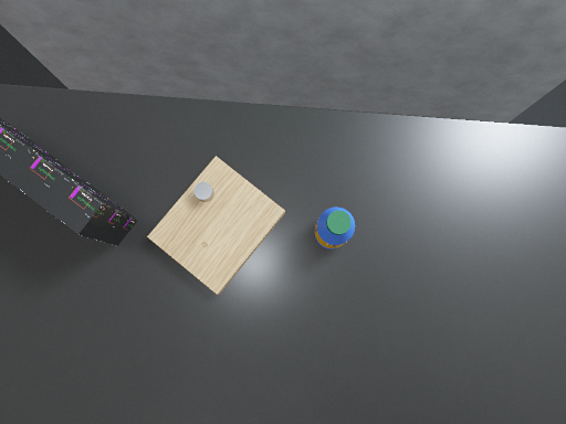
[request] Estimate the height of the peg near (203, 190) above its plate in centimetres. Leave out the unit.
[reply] 2.1
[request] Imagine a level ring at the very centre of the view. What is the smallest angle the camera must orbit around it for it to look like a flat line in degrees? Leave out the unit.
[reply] 81
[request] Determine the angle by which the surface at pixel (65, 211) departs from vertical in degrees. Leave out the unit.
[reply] 90
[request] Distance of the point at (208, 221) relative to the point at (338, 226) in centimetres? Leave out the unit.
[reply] 19.7
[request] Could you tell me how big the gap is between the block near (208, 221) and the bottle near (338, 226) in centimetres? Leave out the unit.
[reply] 4.8
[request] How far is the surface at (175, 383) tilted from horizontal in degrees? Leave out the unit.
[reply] 0
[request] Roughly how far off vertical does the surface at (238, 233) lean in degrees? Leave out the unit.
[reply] 90
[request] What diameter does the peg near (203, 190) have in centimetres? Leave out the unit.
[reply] 2.5
